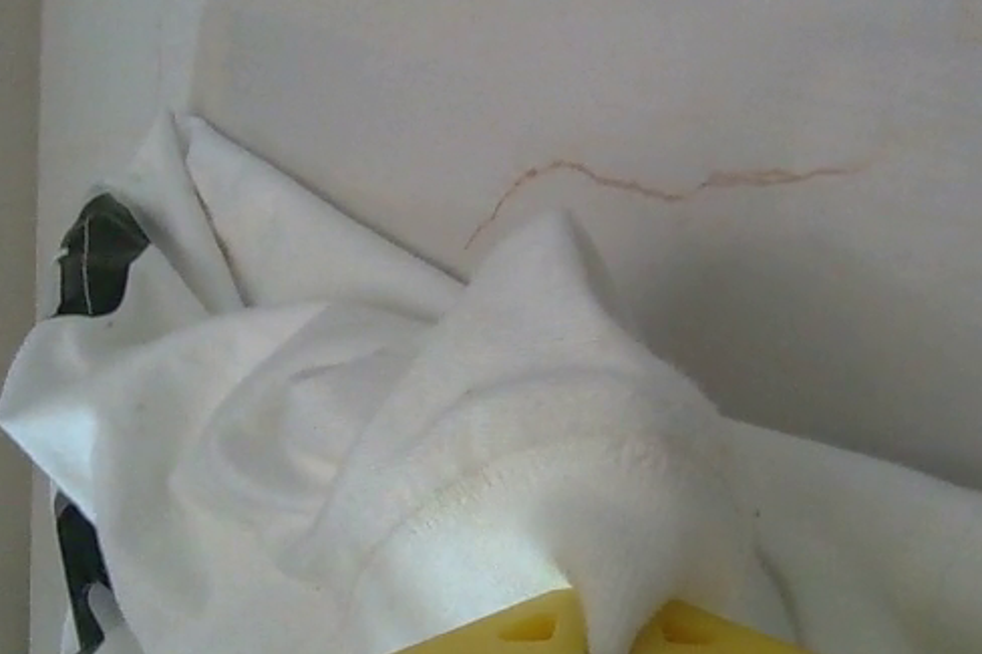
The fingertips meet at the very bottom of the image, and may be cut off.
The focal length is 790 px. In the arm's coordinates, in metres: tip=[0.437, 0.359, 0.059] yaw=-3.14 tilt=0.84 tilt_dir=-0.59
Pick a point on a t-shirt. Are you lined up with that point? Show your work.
T-shirt: at (465, 445)
Where the gripper would land if lowered straight down: (768, 559)
Offset right in the picture ≈ -0.021 m
Offset up in the picture ≈ 0.020 m
Picture right, in the arm's axes = (cos(yaw), sin(yaw)) = (cos(-3.14), sin(-3.14)) = (-1.000, -0.002)
Picture up, in the arm's axes = (-sin(yaw), cos(yaw)) = (0.002, -1.000)
Move = offset right × picture right + offset up × picture up = -0.021 × (-1.000, -0.002) + 0.020 × (0.002, -1.000) = (0.021, -0.020) m
Goal = tip + move = (0.437, 0.359) + (0.021, -0.020) = (0.458, 0.339) m
Distance to move = √(0.021² + (-0.020)²) = 0.029 m
Lined up (within 0.02 m)? 0.029 ≥ 0.02, so no
